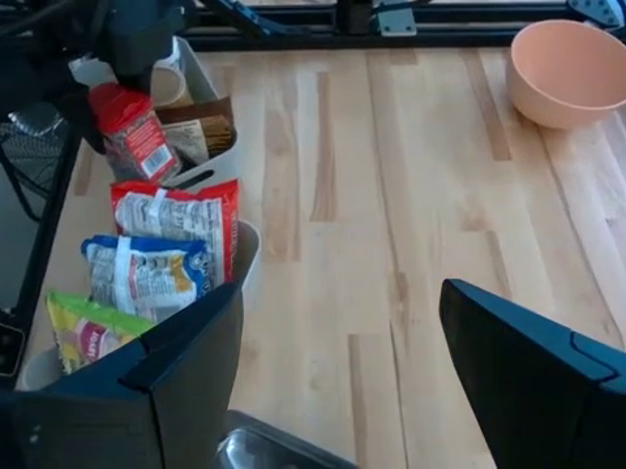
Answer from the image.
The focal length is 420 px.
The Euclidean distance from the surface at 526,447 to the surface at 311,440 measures 13.3 inches.
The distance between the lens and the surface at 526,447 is 3.1 inches.
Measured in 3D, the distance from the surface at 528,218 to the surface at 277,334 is 12.3 inches.
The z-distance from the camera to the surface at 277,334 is 16.8 inches.
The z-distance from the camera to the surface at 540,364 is 2.9 inches.
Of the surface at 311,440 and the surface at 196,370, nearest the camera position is the surface at 196,370.
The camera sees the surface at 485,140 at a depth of 21.2 inches.
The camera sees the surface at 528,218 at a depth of 19.2 inches.
